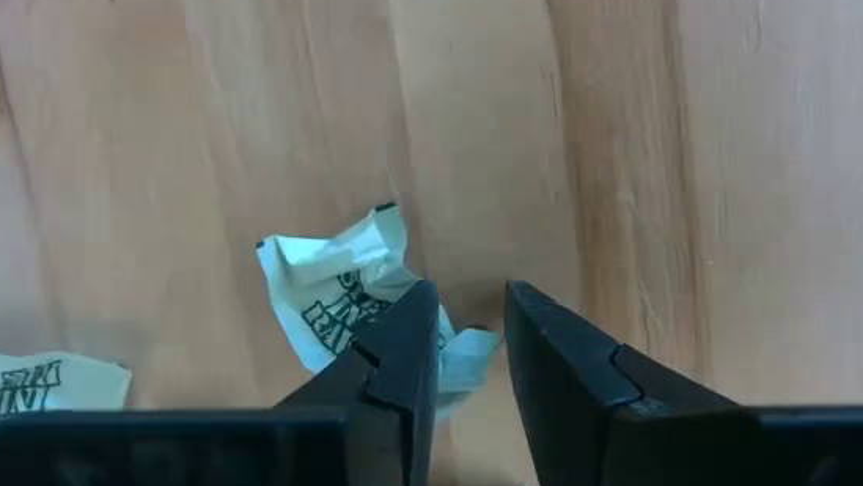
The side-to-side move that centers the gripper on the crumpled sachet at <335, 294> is 1.2 in to the left.
